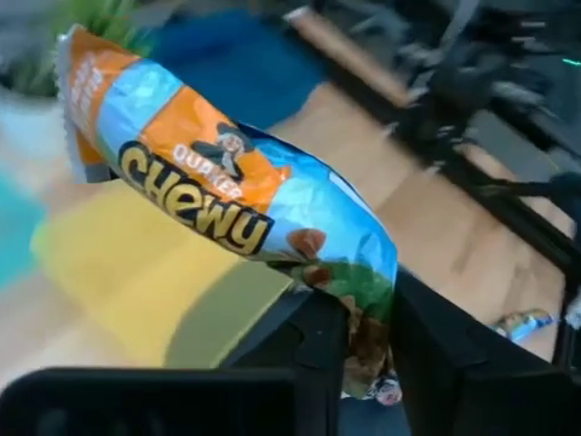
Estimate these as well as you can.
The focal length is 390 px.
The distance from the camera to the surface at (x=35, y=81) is 16 inches.
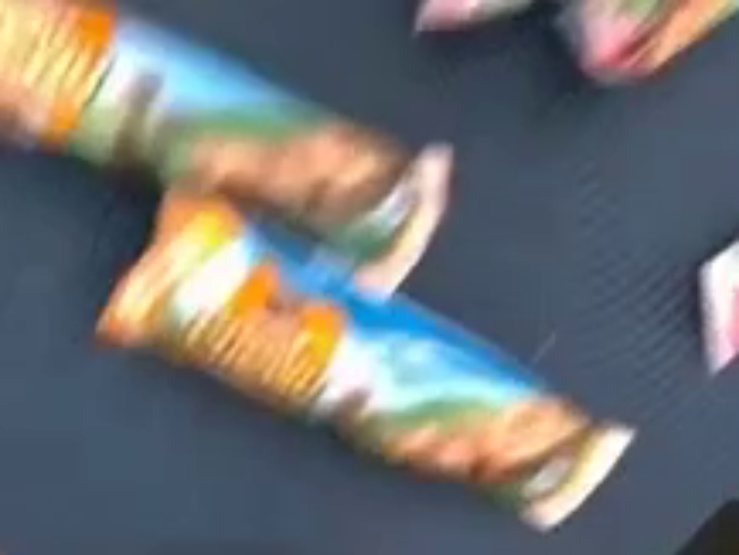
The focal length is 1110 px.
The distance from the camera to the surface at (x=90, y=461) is 11 inches.
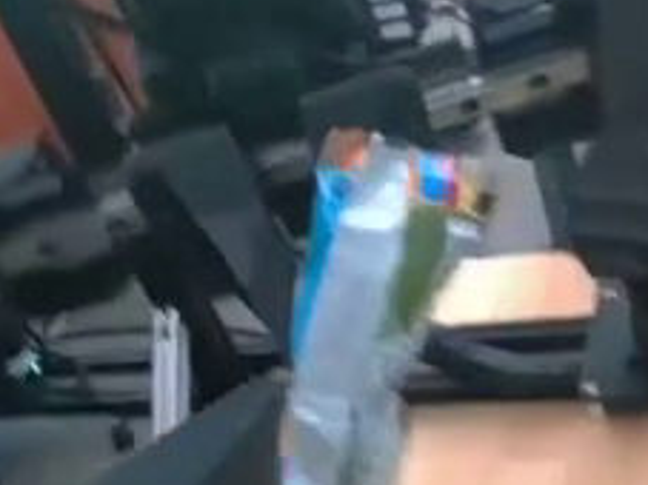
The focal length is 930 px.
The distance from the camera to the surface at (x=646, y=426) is 24 inches.
